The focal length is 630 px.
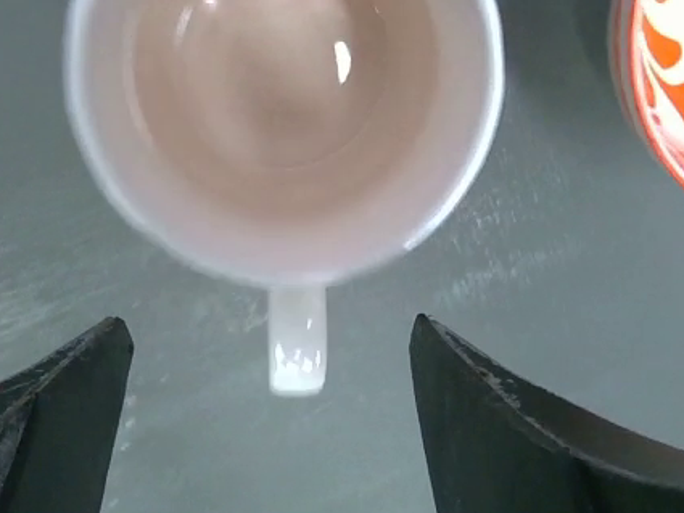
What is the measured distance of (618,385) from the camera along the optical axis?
0.267 meters

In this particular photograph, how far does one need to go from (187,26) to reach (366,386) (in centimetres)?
15.0

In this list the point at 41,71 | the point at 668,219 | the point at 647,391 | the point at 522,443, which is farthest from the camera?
the point at 647,391

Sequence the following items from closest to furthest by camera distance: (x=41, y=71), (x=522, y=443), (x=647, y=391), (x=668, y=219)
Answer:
(x=522, y=443), (x=41, y=71), (x=668, y=219), (x=647, y=391)

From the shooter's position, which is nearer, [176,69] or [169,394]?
[176,69]

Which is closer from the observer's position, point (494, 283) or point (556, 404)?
point (556, 404)

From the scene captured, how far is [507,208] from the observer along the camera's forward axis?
0.236 meters

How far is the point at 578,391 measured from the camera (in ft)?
0.871

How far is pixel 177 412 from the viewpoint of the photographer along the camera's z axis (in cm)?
24.8

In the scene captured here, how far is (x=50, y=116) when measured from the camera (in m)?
0.206

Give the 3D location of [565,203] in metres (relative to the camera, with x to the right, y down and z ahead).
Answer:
(0.081, -0.019, 0.237)

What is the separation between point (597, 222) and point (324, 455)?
141mm

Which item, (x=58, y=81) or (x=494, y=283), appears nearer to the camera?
(x=58, y=81)

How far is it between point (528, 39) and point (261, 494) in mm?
205

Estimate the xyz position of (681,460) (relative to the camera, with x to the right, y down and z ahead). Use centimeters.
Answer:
(4.0, 2.4, 7.8)

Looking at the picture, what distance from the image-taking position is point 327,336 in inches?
9.63

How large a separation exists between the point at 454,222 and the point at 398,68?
60 mm

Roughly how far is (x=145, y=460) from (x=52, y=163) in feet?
0.414

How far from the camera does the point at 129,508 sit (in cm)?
26.1

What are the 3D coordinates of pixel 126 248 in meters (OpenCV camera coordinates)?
(-0.079, -0.003, 0.224)

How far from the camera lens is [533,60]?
0.718 feet

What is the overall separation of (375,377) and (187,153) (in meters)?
0.114

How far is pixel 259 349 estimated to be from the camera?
243mm
